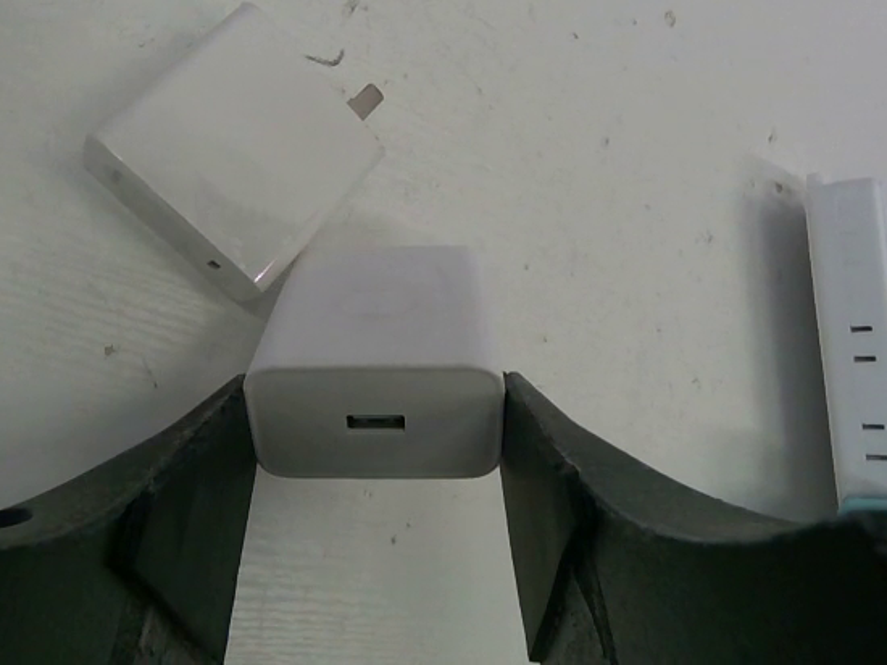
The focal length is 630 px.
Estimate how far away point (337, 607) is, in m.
0.184
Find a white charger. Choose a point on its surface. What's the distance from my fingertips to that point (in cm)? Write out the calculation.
Where the fingertips would meet: at (382, 386), depth: about 14.8 cm
White charger: at (376, 378), depth: about 12.6 cm
Forward = object depth - fingertip depth = 12.6 - 14.8 = -2.2 cm
Right of the fingertips: about 0.0 cm
Down from the fingertips: about -0.5 cm
Distance = sqrt(forward^2 + right^2 + down^2) = sqrt((-2.2)^2 + 0.0^2 + (-0.5)^2) = 2.3 cm
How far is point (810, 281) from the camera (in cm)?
33.2
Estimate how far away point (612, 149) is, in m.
0.265
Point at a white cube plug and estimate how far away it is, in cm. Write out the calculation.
Pixel: (239, 149)
Opposite edges: (159, 235), (308, 61)
Size in pixels = sqrt((308 - 159)^2 + (235 - 61)^2) = 229 px
Actual size: about 6.1 cm
Distance = focal length * actual size / size in pixels = 630 * 6.1 / 229 = 16.8 cm
